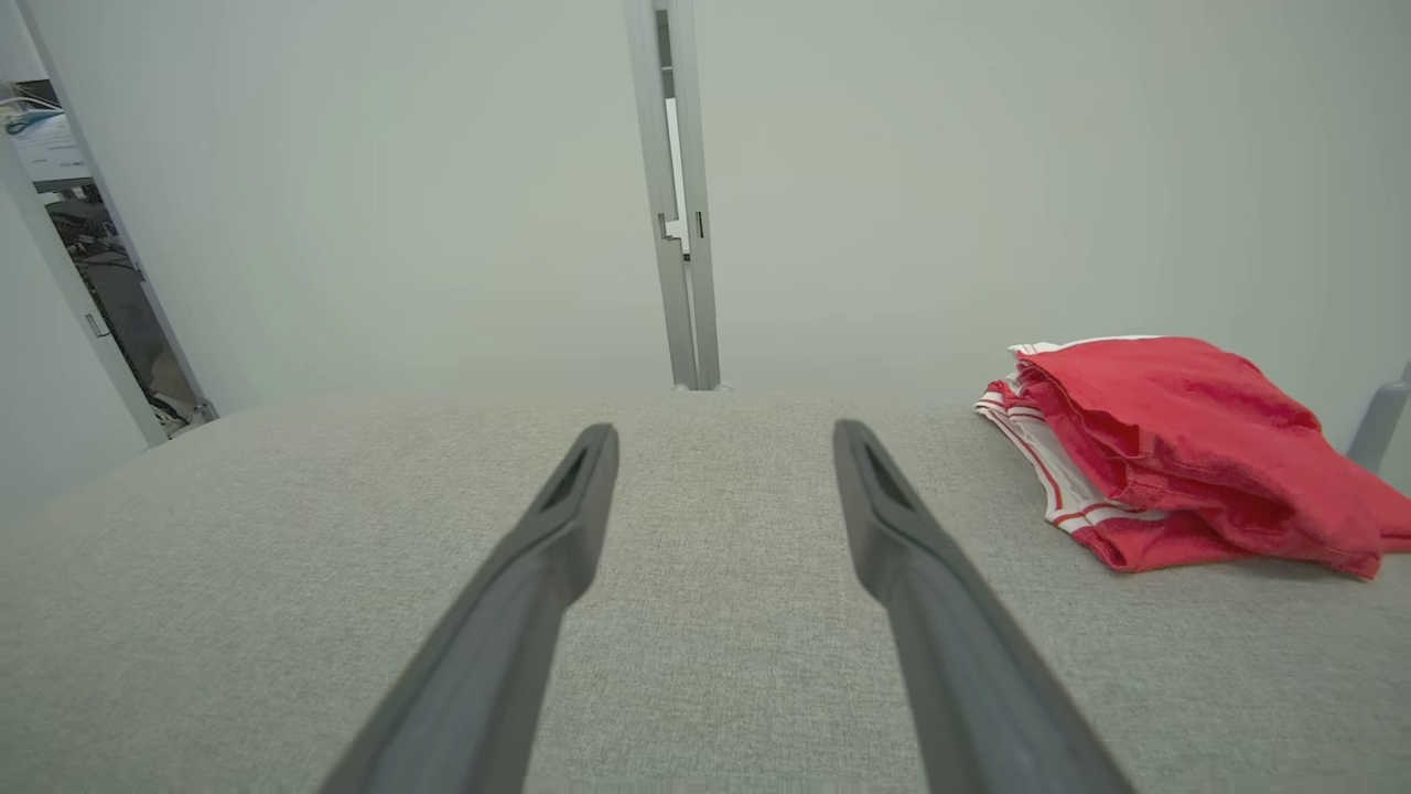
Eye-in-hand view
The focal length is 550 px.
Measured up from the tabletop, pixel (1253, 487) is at 1.7 inches.
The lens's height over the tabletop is 8.9 inches.
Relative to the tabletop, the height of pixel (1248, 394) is 2.2 inches.
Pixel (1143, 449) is 2.6 inches above the tabletop.
